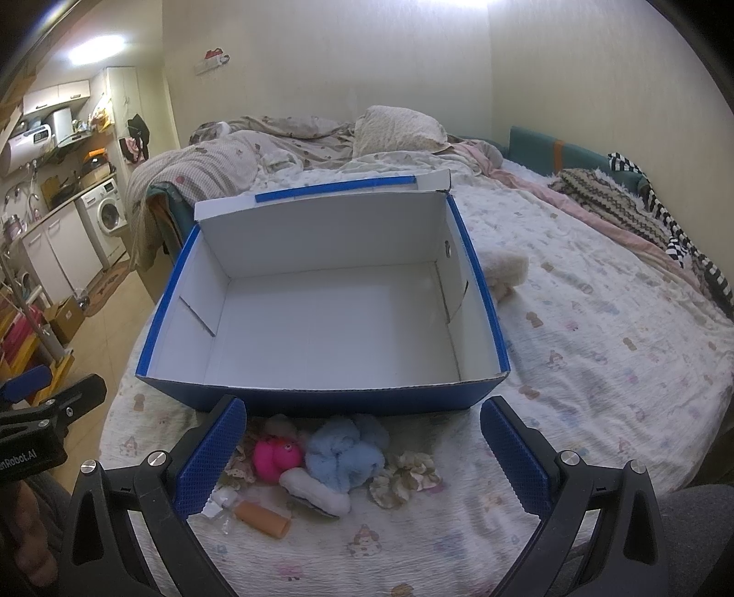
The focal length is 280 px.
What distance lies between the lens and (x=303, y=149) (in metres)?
1.217

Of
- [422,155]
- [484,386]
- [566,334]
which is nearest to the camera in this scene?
[484,386]

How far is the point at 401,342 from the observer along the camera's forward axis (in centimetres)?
33.9

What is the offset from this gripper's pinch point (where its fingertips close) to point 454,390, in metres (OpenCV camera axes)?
(0.067, 0.018, 0.074)

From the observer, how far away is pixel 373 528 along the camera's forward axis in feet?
0.646

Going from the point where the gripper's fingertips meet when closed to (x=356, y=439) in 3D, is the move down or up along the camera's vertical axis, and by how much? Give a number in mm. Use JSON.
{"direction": "down", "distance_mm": 68}

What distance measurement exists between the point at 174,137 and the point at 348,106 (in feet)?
9.922

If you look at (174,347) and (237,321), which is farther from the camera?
(237,321)

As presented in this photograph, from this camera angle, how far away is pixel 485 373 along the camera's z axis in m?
0.232

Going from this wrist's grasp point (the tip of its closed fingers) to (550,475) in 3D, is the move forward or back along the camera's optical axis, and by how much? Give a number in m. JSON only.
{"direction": "back", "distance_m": 0.073}

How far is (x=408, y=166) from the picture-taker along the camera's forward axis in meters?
0.967

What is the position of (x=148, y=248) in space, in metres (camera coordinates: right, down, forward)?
(-0.620, -0.201, 0.614)

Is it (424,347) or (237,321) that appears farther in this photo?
(237,321)

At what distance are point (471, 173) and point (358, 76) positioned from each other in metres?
1.012

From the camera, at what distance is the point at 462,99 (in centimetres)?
132.3

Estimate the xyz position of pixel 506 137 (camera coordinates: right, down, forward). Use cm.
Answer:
(90.1, -115.4, 135.7)

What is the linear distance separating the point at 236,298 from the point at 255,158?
91.3 centimetres

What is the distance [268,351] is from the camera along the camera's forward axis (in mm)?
345

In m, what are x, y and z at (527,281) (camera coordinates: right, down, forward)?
(0.273, -0.062, 0.418)

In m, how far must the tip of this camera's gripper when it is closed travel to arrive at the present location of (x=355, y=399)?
0.088

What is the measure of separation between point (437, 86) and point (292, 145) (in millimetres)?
998

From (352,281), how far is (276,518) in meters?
0.311

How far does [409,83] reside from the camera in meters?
1.253

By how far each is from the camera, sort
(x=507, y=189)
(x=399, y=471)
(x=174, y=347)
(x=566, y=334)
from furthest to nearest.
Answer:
(x=507, y=189)
(x=566, y=334)
(x=174, y=347)
(x=399, y=471)

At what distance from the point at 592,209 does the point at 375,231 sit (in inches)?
35.08

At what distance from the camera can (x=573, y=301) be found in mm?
376

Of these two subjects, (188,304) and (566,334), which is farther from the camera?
(566,334)
